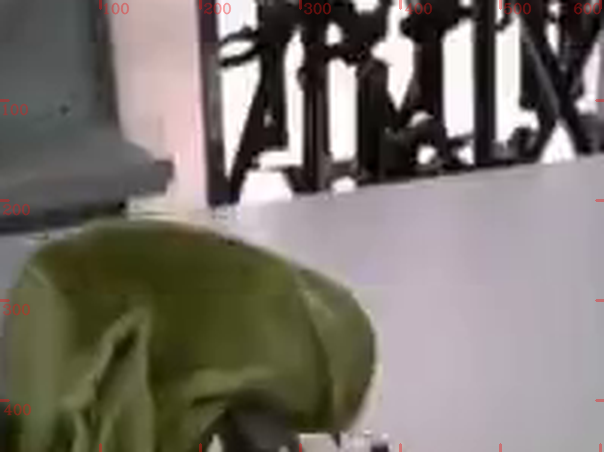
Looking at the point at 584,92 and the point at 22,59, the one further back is the point at 584,92.
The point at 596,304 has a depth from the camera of 49 centimetres.
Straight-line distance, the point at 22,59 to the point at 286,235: 87 centimetres.
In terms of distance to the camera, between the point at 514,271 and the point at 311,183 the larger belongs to the point at 311,183.
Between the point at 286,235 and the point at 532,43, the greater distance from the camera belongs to the point at 532,43.
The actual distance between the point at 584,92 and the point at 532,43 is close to 23 centimetres.
